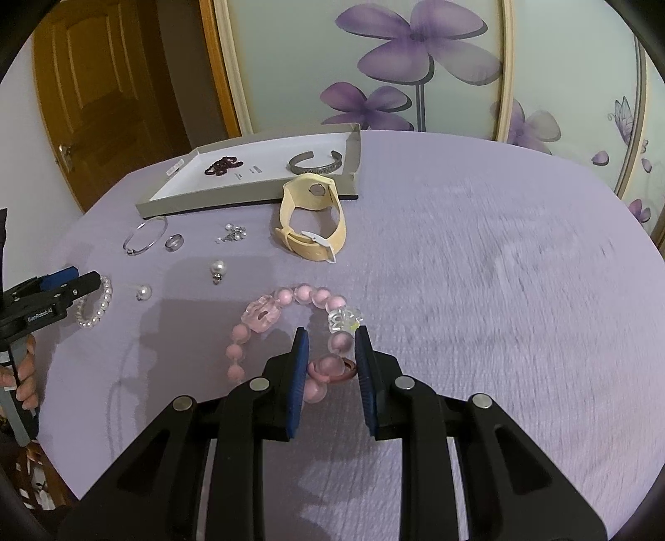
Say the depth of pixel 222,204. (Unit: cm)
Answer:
26.1 centimeters
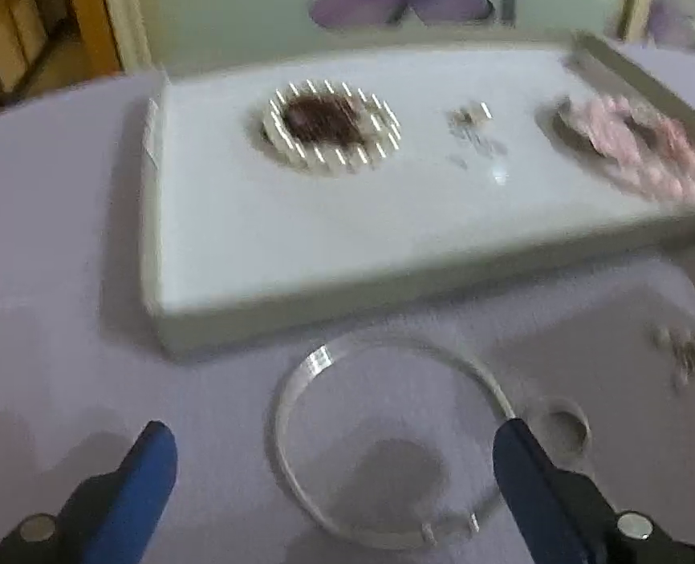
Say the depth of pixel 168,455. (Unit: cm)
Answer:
10.6 centimeters
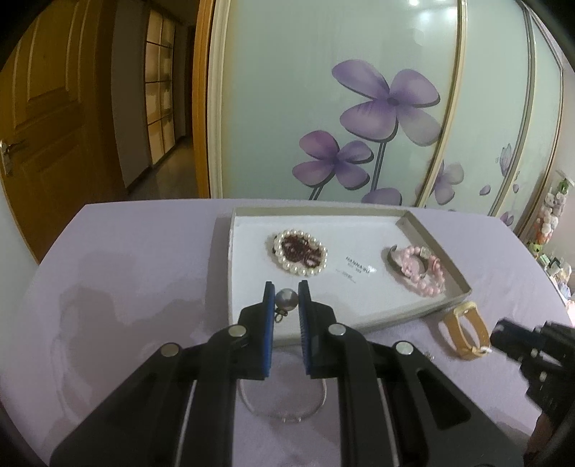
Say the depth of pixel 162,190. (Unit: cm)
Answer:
192.1 centimeters
